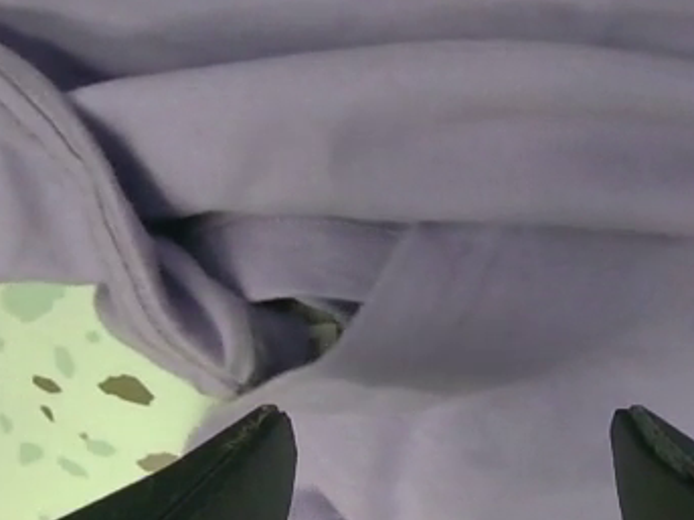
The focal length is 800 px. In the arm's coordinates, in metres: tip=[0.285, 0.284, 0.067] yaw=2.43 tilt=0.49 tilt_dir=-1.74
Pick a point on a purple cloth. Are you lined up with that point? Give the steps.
Purple cloth: at (690, 122)
Spot straight below the gripper: (502, 321)
Offset right in the picture ≈ 0.036 m
Offset up in the picture ≈ 0.051 m
Picture right, in the arm's axes = (cos(yaw), sin(yaw)) = (cos(2.43), sin(2.43)) = (-0.757, 0.653)
Picture up, in the arm's axes = (-sin(yaw), cos(yaw)) = (-0.653, -0.757)
Move = offset right × picture right + offset up × picture up = 0.036 × (-0.757, 0.653) + 0.051 × (-0.653, -0.757) = (-0.061, -0.015) m
Goal = tip + move = (0.285, 0.284) + (-0.061, -0.015) = (0.224, 0.269) m
Distance to move = √((-0.061)² + (-0.015)²) = 0.063 m
Lined up (within 0.02 m)? 0.063 ≥ 0.02, so no
